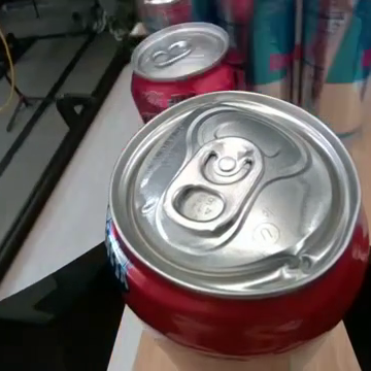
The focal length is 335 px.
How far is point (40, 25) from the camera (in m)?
3.101
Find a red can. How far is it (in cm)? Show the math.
Location: (236, 222)
Edge pixels: (109, 199), (368, 252)
Apparent span = sqrt((368 - 109)^2 + (252 - 199)^2) = 264 px
Physical span: about 6.0 cm
Distance from the camera = focal length * physical span / apparent span = 335 * 6.0 / 264 = 7.6 cm
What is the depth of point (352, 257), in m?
0.071
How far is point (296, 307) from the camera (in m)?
0.066
